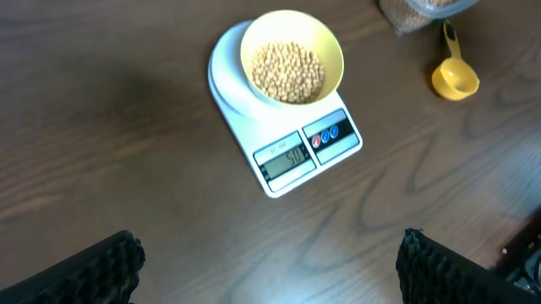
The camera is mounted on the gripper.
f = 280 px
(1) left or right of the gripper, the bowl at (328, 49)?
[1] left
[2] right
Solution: 2
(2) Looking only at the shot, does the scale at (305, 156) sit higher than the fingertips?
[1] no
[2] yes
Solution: 2
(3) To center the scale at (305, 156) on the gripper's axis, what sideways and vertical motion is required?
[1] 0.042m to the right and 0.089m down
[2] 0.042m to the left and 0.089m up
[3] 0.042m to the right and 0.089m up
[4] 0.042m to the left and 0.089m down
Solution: 1
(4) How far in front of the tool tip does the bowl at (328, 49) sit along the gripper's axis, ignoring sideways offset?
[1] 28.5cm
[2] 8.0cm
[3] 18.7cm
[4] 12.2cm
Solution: 1
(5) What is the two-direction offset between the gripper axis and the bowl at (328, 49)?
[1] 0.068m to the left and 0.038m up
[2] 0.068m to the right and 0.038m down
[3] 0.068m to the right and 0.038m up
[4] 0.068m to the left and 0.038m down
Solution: 3
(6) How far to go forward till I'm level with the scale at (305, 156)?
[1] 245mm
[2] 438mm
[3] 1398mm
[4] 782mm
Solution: 1
